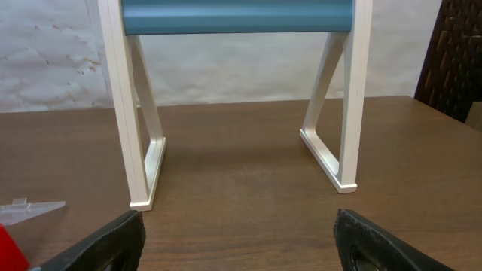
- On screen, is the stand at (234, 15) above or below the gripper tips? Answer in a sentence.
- In the image, the stand at (234, 15) is above the gripper tips.
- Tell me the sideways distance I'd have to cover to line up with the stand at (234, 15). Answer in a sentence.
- Lining my fingers up with the stand at (234, 15) takes a sideways move of 1 cm to the left.
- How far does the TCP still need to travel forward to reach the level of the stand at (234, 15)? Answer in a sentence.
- In the gripper's forward direction, the gap from the tips to the stand at (234, 15) measures 23 cm.
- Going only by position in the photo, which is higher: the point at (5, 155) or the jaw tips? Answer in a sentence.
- The point at (5, 155) is higher in the photo.
